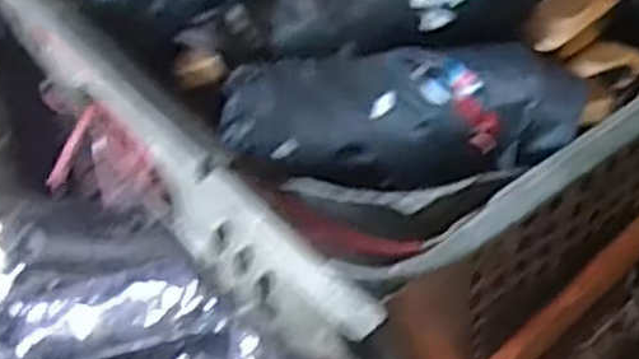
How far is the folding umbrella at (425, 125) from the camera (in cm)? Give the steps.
Edges: (218, 127), (584, 111)
Real size ≈ 16.3 cm
Apparent size = sqrt((584 - 218)^2 + (127 - 111)^2) = 366 px
Focal length ≈ 860 px
Depth = focal length * real size / apparent size = 860 * 16.3 / 366 = 38.3 cm
